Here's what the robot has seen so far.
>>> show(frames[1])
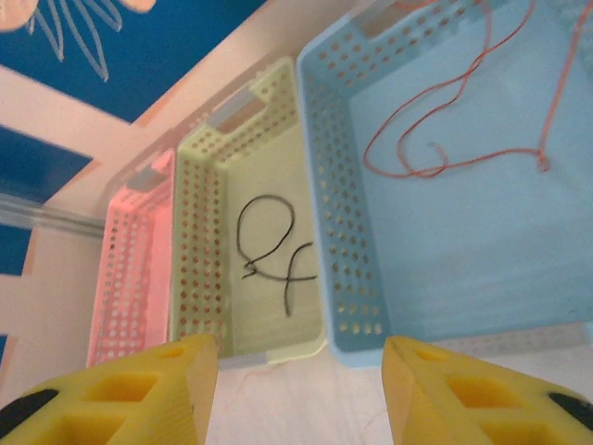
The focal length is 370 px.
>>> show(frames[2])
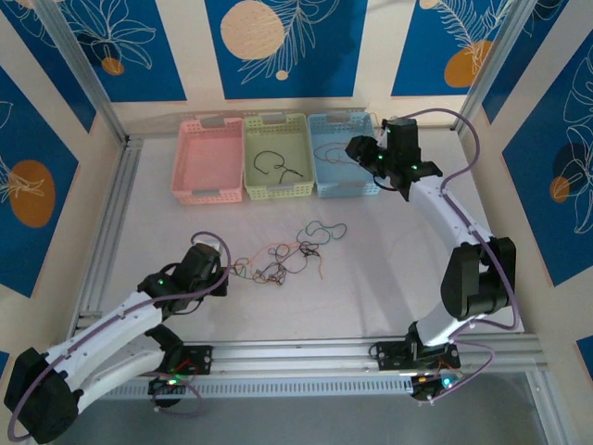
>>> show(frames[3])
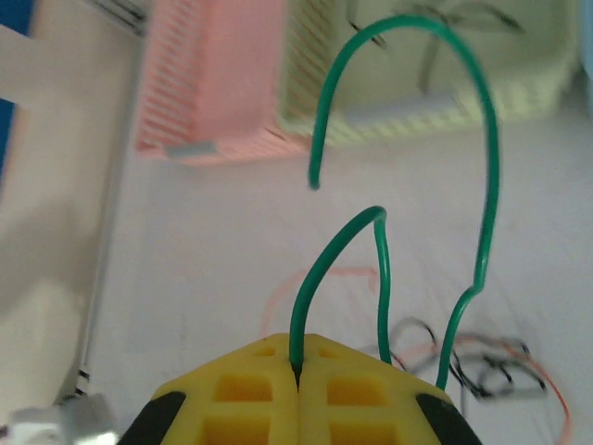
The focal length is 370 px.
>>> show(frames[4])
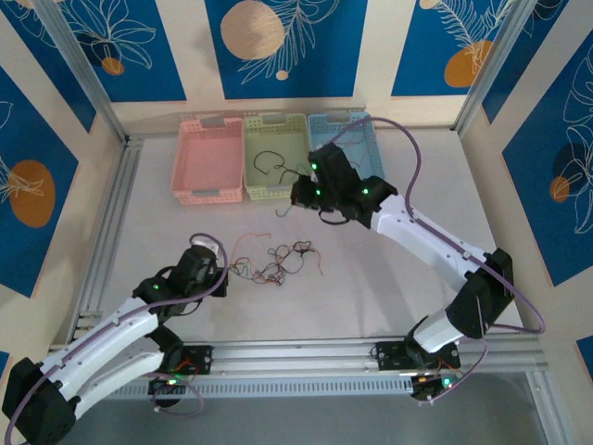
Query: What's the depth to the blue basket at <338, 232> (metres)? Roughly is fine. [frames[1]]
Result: 0.30
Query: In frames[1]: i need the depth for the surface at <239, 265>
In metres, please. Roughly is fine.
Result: 0.46
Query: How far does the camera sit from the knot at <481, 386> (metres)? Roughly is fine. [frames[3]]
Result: 0.27
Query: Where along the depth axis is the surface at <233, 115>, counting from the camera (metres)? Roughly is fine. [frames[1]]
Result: 0.44
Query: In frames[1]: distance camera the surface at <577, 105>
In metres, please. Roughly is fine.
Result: 0.26
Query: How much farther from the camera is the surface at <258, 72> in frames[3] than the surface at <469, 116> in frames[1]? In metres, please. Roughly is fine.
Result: 0.14
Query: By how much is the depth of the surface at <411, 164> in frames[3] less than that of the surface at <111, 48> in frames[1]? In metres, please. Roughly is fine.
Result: 0.06
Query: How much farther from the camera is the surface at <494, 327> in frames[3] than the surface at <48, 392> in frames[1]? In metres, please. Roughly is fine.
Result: 0.21
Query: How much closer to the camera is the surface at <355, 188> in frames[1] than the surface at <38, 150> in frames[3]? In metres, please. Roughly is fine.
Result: 0.23
